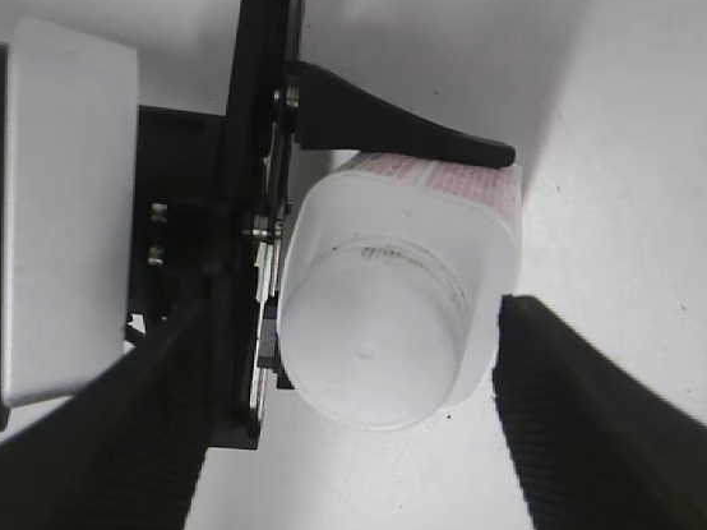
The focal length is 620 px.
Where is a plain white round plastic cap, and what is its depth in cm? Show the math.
Pixel: (370, 336)
Edges: (280, 338), (461, 338)
Span in the image = 461 - 280 = 181 px
Physical span ≈ 3.8 cm
Distance from the camera = focal length · physical span / span in the image = 620 · 3.8 / 181 = 13.0 cm
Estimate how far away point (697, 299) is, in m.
0.23
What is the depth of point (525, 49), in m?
0.22
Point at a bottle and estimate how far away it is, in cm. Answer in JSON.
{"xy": [402, 263], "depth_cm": 13.0}
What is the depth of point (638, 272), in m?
0.23
